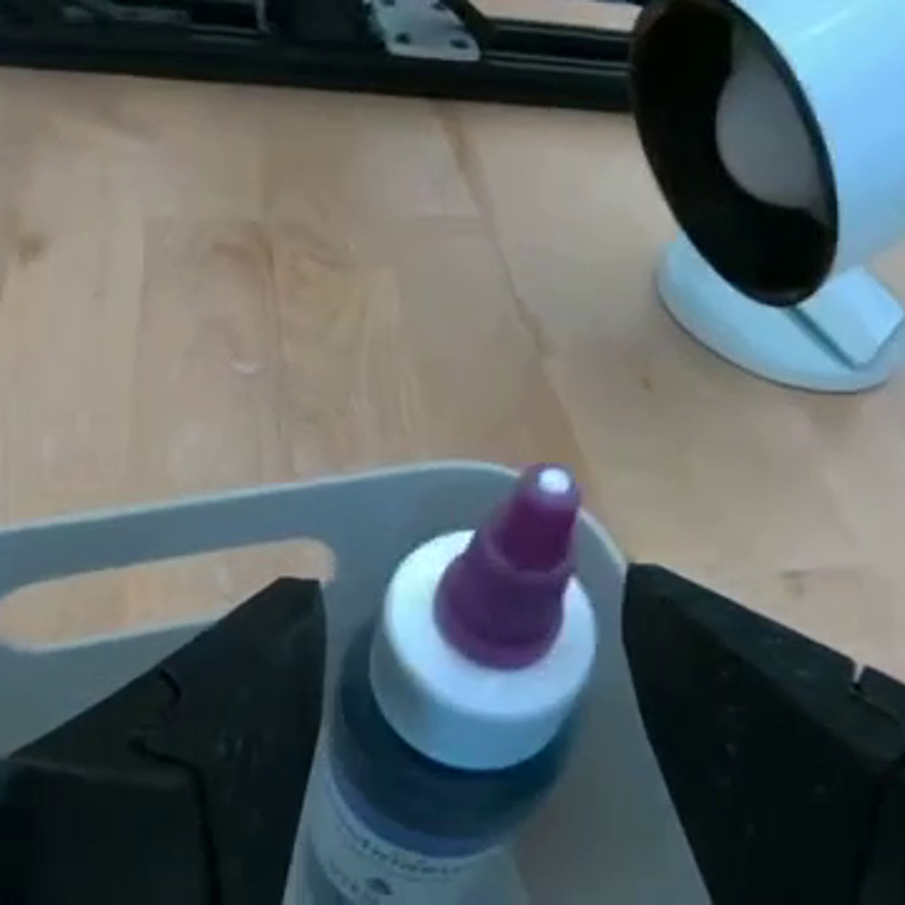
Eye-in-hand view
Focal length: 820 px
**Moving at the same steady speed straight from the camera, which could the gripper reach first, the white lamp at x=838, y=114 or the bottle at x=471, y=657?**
the bottle

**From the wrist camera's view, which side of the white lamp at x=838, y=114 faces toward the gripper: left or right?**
left

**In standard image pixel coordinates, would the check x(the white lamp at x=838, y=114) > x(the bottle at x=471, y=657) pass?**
yes

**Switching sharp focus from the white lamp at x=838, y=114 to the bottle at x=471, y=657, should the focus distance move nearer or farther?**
nearer

